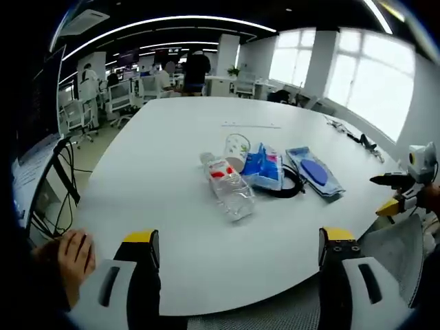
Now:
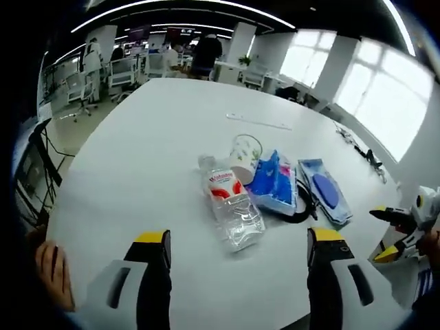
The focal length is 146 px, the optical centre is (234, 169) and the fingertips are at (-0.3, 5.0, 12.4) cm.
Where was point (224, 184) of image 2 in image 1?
[220, 168]
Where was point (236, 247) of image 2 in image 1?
[235, 217]
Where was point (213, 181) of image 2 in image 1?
[212, 168]
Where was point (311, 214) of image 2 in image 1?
[300, 190]
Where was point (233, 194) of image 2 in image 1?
[227, 174]
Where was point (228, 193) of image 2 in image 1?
[223, 173]
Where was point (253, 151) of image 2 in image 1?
[241, 145]
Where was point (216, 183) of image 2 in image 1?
[214, 168]
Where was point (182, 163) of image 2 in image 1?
[185, 162]
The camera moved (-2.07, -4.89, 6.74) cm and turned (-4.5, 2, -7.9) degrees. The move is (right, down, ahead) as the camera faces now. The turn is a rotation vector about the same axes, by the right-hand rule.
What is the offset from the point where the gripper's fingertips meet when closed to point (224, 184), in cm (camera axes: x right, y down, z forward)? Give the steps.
Same point in image 1: (220, 168)
Lens distortion: small
Corrected for the turn = (220, 168) rotated by (4.5, -2, 7.9) degrees = (216, 154)
Shift in y = 154 - 184 = -30 px
Pixels from centre = 154 - 169 = -15 px
Depth = (focal length · move down - pixels from centre · move ahead) / shift = (146 · (-4.89) - (-15) · 6.74) / (-30) = (-713.94 - (-101.1)) / (-30) = -612.84 / (-30) = 20.4 cm
Right of the camera = (x - centre x) · depth / focal length = (224 - 234) · 20.4 / 146 = -1.4 cm
Down from the camera = (y - centre y) · depth / focal length = (184 - 169) · 20.4 / 146 = 2.1 cm
Offset = (right, down, depth) - fingertips = (-1.4, 2.1, 20.4) - (-0.3, 5.0, 12.4) = (-1.1, -2.9, 8.0) cm
Between the fingers? no
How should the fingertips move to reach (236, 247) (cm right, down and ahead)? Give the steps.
Same point in image 1: (235, 217)
Lens distortion: too large to triangulate
Estimated depth ≈ 19.4 cm
Right of the camera ≈ 0.3 cm
Down from the camera ≈ 11.5 cm
Offset = (right, down, depth) - fingertips = (0.3, 11.5, 19.4) - (-0.3, 5.0, 12.4) = (0.6, 6.5, 7.0) cm
Between the fingers? no
